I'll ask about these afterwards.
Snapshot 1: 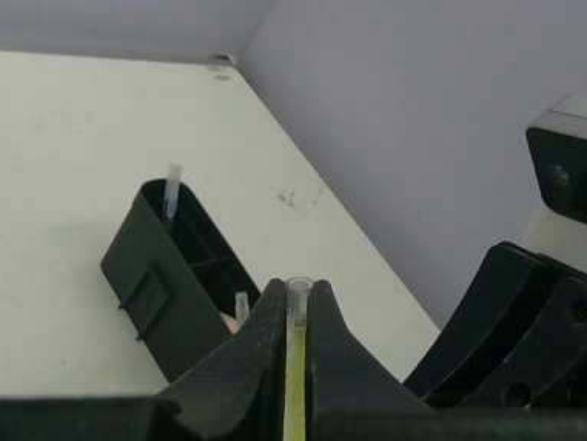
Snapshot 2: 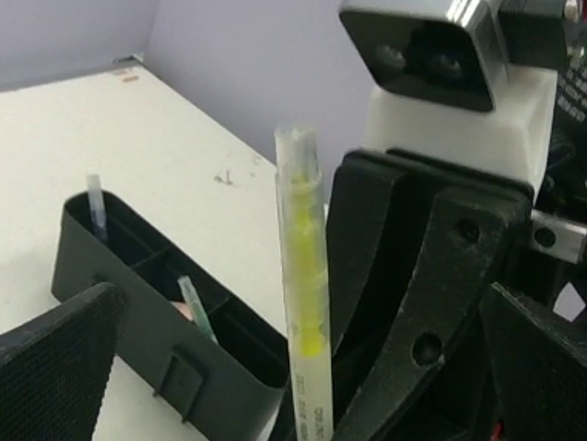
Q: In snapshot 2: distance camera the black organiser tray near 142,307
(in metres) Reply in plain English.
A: Approximately 0.480 m.
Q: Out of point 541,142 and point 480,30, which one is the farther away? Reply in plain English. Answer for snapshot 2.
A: I think point 541,142.
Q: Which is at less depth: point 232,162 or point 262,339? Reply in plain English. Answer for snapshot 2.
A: Should be point 262,339.
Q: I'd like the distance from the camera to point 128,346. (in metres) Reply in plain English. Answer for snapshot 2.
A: Point 128,346 sits about 0.512 m away.
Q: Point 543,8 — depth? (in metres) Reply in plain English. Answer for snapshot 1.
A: I'd say 0.681 m.
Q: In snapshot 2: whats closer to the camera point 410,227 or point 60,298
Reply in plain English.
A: Point 410,227 is closer to the camera.
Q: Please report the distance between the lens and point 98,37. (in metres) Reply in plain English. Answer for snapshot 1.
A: I'd say 0.782 m.
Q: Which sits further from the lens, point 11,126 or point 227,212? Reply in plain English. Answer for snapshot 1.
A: The more distant is point 227,212.
